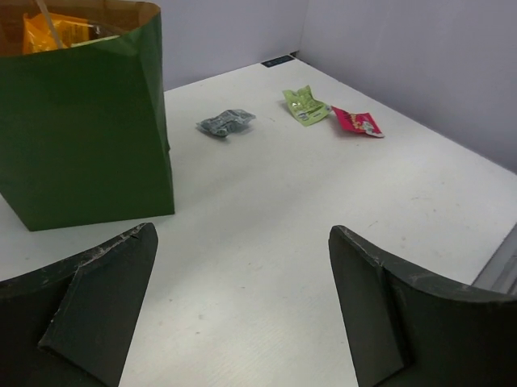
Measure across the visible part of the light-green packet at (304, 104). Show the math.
Real span ≈ 10.0 cm
Edges: (289, 90), (320, 119)
Span in the image = √((320 − 289)² + (119 − 90)²) = 42 px
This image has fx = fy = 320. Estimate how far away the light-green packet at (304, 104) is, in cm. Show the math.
Depth = focal length × real span ÷ span in the image = 320 × 10.0 ÷ 42 = 76.2 cm
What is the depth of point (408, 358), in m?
0.07
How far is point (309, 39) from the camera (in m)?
0.92
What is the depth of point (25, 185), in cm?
38.4
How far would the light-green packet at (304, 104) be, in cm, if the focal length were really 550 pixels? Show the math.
Depth = focal length × real span ÷ span in the image = 550 × 10.0 ÷ 42 = 131.0 cm
